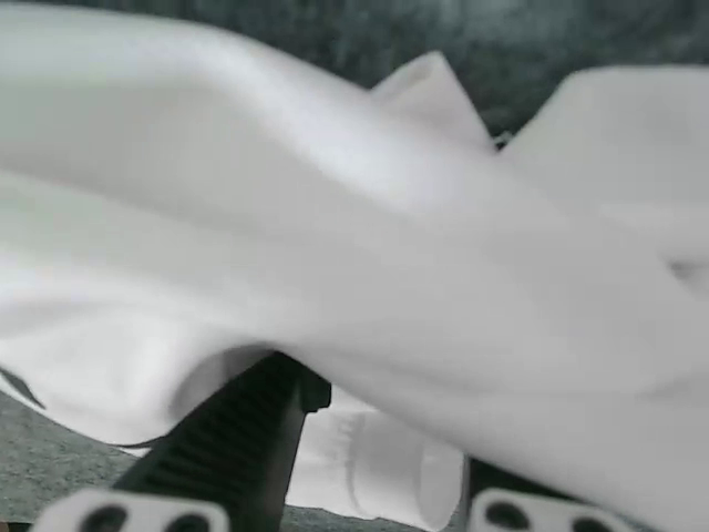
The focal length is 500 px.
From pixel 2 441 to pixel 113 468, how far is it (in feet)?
0.139

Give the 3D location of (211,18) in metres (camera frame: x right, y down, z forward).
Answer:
(-0.022, -0.036, 0.072)

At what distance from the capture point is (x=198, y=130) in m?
0.086

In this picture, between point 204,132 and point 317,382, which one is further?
point 317,382

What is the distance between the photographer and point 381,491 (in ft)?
0.465

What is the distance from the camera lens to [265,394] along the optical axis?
10.4 cm

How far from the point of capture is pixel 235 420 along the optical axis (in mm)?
96

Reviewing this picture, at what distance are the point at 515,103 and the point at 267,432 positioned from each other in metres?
0.073

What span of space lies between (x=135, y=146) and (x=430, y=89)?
0.171ft

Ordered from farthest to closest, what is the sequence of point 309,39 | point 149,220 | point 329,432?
point 329,432
point 149,220
point 309,39

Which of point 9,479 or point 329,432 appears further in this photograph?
point 9,479

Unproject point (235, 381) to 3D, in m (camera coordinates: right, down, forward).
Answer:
(-0.027, 0.024, 0.105)

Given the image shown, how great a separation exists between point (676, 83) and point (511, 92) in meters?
0.023

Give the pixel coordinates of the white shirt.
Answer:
(366,255)

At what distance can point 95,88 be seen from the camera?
3.22 inches

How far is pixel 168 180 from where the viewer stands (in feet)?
0.306

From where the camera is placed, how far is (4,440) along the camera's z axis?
7.55 inches

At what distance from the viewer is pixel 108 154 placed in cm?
8.9
